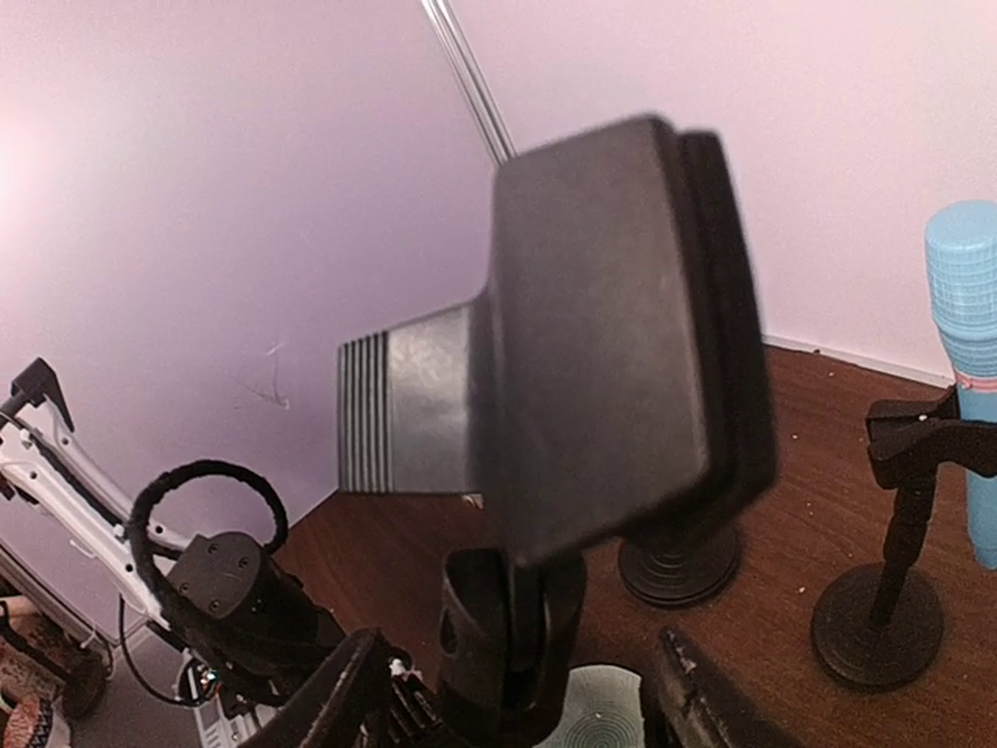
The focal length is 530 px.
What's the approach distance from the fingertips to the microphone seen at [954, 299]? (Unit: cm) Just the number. 7.8
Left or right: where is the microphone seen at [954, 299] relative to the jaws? right
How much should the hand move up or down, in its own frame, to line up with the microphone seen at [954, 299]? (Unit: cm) up 5.3
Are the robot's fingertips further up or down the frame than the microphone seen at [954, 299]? down
